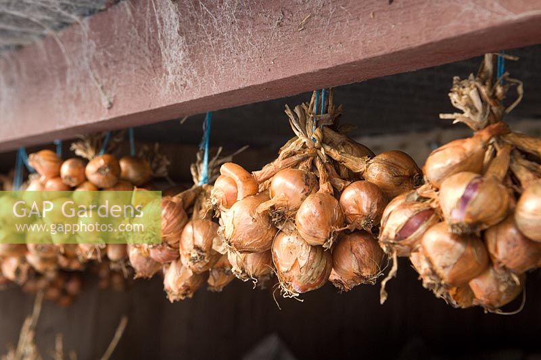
- the blue twine near [205, 147] range from camera (cm): 95.3
- lens-to-onion near [460, 155] distance (cm): 64.7
- the point at [63, 229] camera range (cm): 106.5
